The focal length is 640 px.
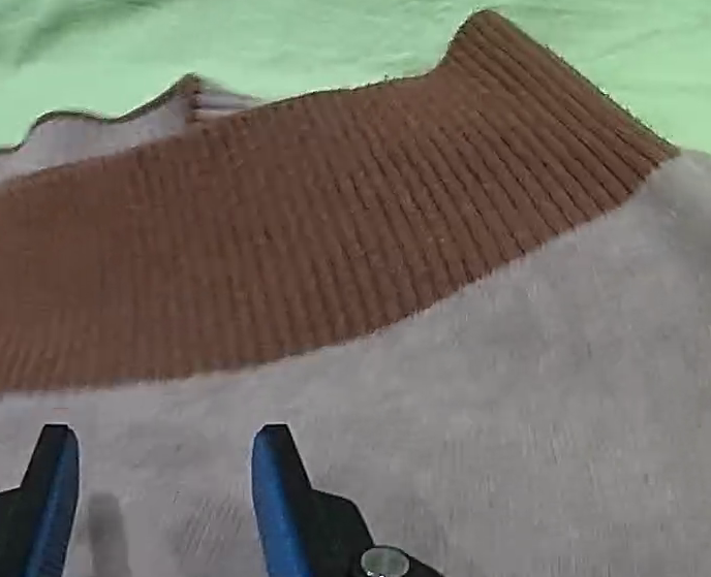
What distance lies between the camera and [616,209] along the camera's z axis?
0.505 ft

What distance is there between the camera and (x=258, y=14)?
0.676ft

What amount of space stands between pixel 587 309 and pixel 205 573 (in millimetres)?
102

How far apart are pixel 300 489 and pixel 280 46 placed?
0.490 ft

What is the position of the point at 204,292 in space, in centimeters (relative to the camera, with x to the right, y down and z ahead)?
(-3.7, 0.1, 15.6)

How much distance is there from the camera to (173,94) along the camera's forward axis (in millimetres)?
190

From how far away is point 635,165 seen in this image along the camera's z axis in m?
0.157

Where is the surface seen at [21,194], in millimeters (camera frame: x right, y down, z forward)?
(-102, -30, 177)

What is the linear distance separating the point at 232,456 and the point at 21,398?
0.194 ft

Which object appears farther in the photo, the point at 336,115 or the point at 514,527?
the point at 336,115

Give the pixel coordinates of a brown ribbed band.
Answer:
(168, 259)

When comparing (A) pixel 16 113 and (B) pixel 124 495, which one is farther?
(A) pixel 16 113

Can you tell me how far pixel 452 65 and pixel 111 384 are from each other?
0.134m

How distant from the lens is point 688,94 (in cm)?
17.7

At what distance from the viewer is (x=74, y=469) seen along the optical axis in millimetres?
106

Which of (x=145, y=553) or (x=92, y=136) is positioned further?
(x=92, y=136)

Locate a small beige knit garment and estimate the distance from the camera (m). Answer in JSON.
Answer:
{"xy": [478, 424], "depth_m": 0.132}

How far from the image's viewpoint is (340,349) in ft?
0.479

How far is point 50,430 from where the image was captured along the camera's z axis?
0.345ft
